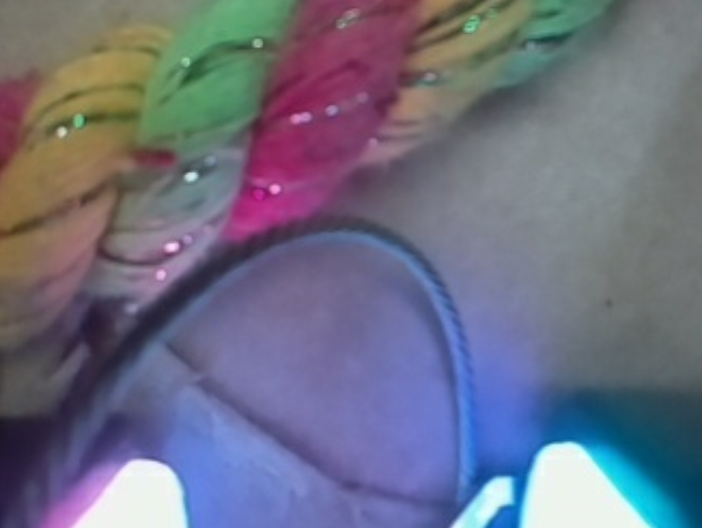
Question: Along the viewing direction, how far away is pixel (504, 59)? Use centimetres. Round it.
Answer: 5

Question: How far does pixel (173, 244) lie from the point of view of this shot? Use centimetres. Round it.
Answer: 5

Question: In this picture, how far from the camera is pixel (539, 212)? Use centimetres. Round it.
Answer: 6

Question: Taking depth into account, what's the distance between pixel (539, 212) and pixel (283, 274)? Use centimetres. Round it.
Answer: 2

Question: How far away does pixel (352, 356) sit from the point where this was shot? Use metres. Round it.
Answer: 0.06

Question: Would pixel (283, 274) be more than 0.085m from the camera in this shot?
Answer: No.

